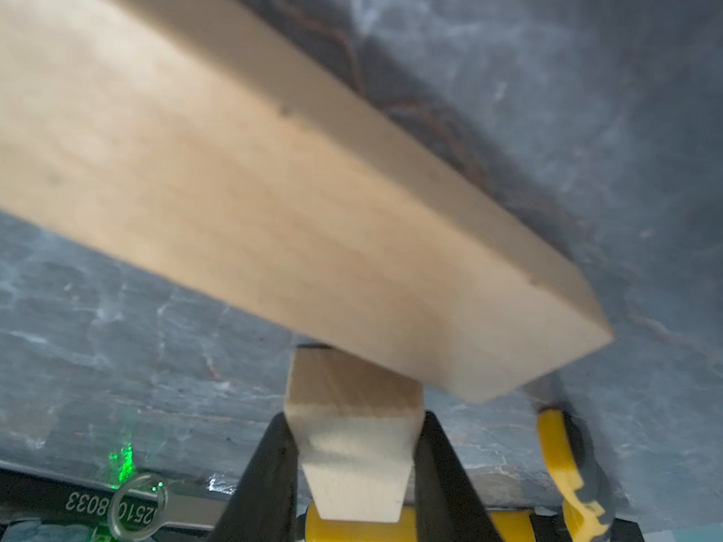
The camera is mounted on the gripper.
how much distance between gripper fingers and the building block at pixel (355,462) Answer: About 0.4 centimeters
